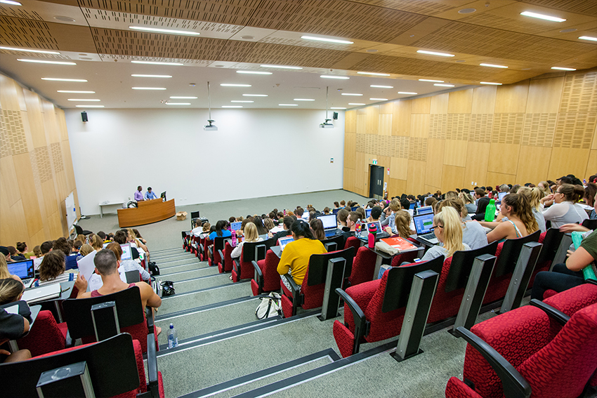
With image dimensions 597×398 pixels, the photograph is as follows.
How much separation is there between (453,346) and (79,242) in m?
7.50

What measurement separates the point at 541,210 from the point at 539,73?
640cm

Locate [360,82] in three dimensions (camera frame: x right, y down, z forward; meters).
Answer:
(2.04, -3.83, 9.67)

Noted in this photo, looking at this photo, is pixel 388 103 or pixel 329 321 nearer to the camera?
pixel 329 321

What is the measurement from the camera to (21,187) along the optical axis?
705 cm

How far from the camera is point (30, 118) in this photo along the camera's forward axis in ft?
27.0

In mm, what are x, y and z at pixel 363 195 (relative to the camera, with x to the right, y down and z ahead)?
(3966, -214, 17969)

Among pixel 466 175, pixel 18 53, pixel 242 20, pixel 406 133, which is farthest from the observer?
pixel 406 133

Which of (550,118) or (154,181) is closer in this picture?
(550,118)

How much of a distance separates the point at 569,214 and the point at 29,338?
5.99 m

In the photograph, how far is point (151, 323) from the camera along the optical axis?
2.99 m

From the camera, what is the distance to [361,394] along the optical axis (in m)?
2.09

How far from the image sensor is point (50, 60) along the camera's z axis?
577 centimetres

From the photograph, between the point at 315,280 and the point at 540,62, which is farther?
the point at 540,62

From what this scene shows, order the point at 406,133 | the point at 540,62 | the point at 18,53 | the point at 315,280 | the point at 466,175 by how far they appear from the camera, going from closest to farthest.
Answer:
the point at 315,280, the point at 18,53, the point at 540,62, the point at 466,175, the point at 406,133

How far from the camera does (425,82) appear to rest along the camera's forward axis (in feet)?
32.9

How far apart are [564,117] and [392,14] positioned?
7708mm

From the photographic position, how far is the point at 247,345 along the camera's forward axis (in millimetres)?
2953

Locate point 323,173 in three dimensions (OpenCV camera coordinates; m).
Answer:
(1.65, -1.71, 19.42)

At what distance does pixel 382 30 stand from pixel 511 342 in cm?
472

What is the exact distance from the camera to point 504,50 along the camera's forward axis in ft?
19.9

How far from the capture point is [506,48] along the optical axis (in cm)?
592

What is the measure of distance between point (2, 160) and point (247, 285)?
5.82 metres
